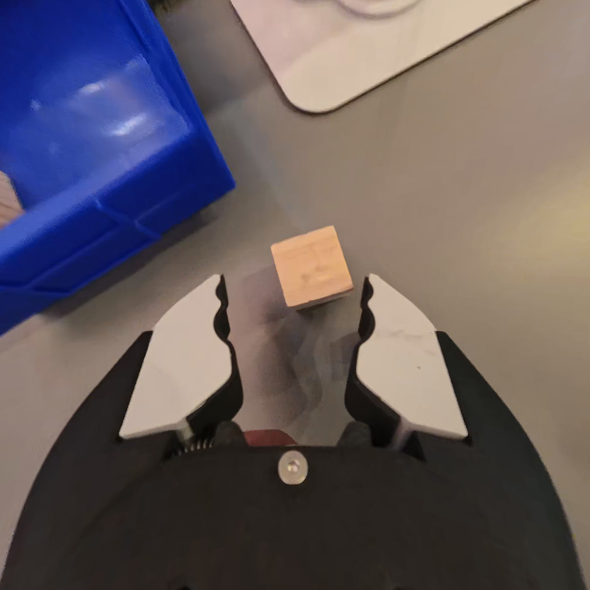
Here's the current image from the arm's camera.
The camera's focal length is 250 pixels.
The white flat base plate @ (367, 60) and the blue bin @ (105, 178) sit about 20.7 centimetres from each other.
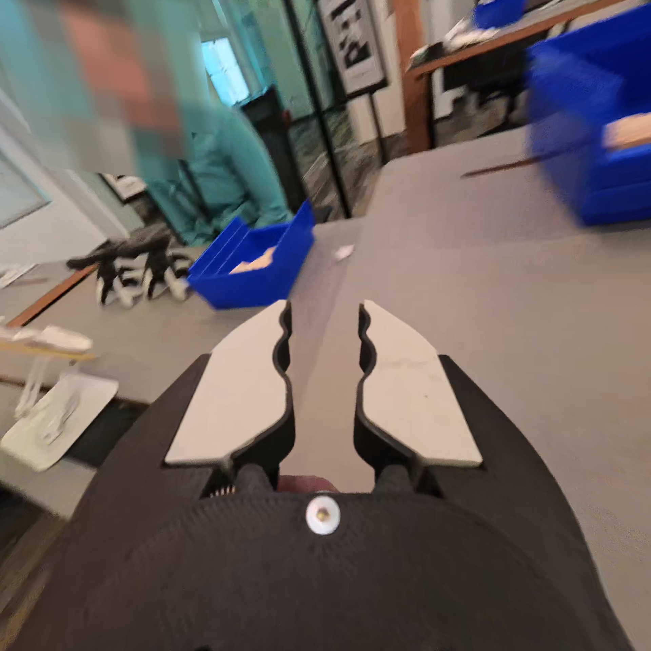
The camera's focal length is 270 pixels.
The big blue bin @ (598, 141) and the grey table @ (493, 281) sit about 13.5 centimetres from each other.
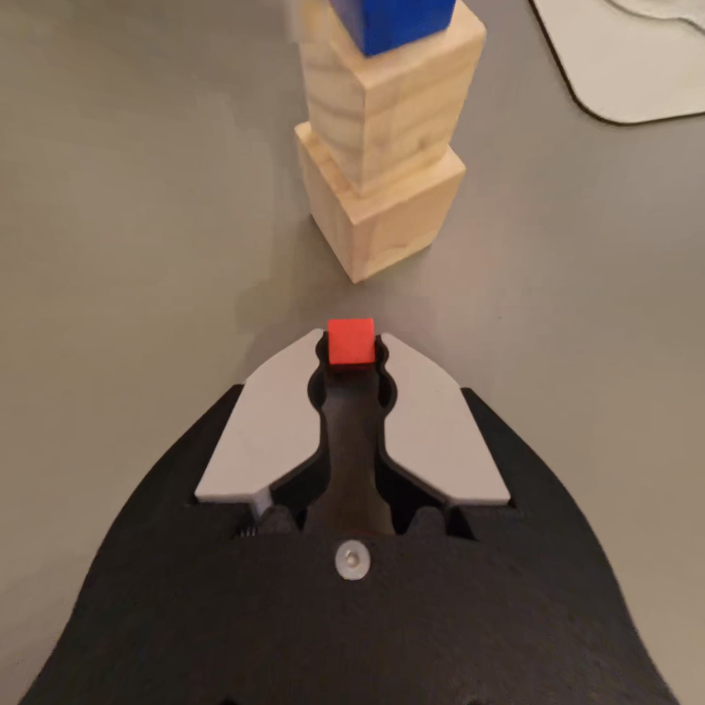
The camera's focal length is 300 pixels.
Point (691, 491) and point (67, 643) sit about 21.9 centimetres from each other.
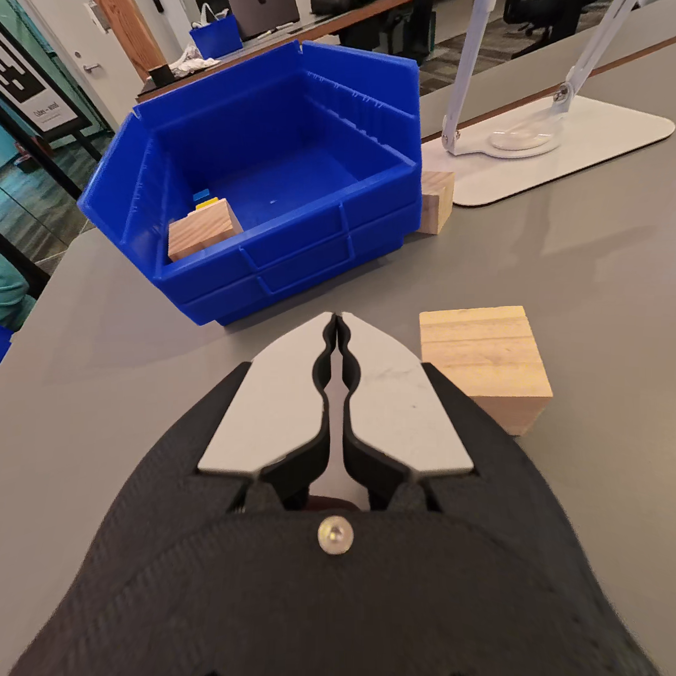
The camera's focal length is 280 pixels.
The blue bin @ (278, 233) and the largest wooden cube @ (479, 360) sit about 15.1 centimetres from each other.
